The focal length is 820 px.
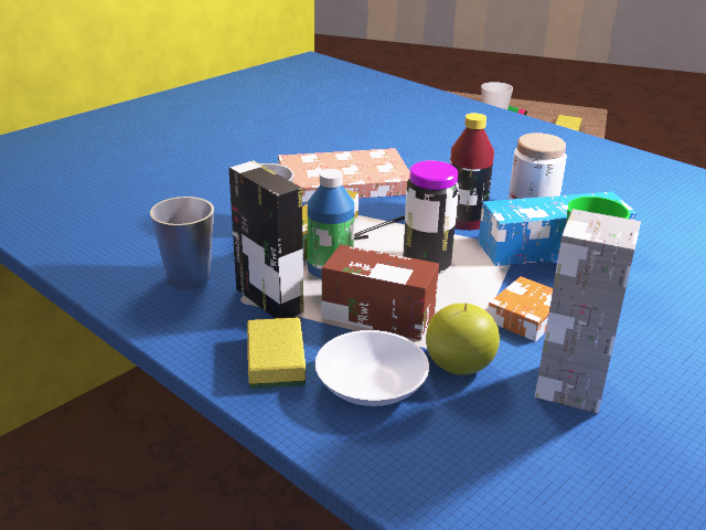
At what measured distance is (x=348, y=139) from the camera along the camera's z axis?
60.39 inches

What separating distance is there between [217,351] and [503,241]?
421mm

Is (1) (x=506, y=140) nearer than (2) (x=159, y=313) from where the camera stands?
No

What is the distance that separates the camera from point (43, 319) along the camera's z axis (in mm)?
1739

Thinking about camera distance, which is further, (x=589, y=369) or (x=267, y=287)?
(x=267, y=287)

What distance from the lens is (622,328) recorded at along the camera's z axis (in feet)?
3.34

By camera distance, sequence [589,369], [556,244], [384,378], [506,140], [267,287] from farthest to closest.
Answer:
1. [506,140]
2. [556,244]
3. [267,287]
4. [384,378]
5. [589,369]

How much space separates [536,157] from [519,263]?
0.16 metres

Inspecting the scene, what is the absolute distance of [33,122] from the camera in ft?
5.12

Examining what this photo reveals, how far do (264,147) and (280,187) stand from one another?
56.9 cm

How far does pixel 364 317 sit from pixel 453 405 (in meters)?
0.17

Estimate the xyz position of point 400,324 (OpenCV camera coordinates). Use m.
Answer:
(0.058, 0.071, 0.985)

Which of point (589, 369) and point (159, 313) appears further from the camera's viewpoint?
point (159, 313)

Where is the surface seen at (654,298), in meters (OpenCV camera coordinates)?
(0.396, 0.044, 1.079)

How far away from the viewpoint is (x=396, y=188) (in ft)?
4.34

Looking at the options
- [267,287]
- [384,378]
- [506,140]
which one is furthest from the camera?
[506,140]

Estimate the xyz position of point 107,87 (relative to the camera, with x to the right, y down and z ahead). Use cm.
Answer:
(-49.3, -35.6, 164.9)

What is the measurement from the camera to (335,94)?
1.75m

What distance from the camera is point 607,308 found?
81.6 centimetres

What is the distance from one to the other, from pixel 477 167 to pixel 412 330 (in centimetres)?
31.3

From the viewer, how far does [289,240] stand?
0.97 metres

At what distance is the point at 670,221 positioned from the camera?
1271 mm

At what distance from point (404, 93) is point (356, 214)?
0.60 metres
